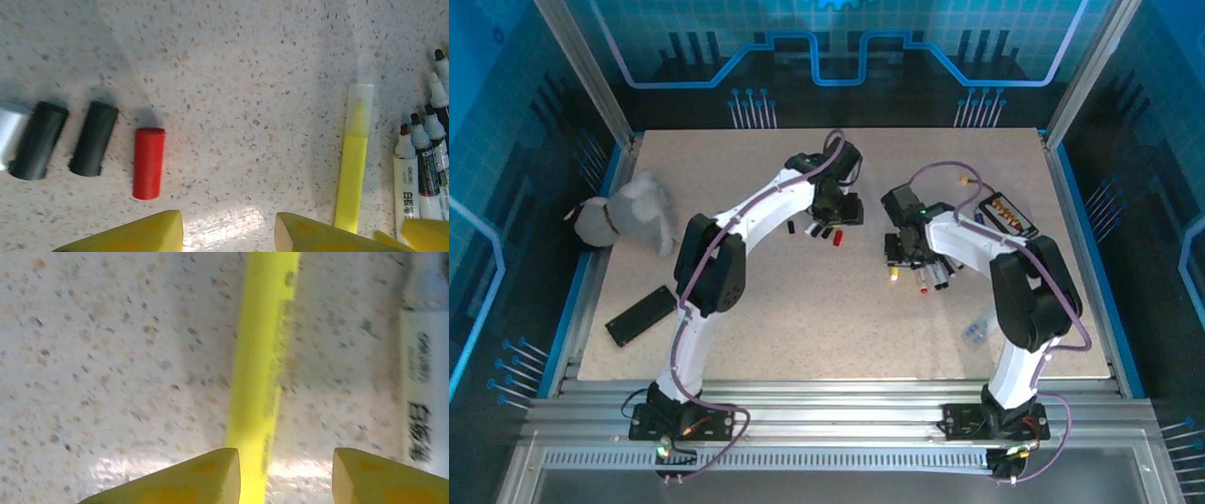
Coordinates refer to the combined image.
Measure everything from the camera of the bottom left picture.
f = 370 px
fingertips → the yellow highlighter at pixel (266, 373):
2.7 cm
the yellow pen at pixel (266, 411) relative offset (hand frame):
0.6 cm left / 0.0 cm up / 2.1 cm forward
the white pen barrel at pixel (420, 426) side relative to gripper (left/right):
right
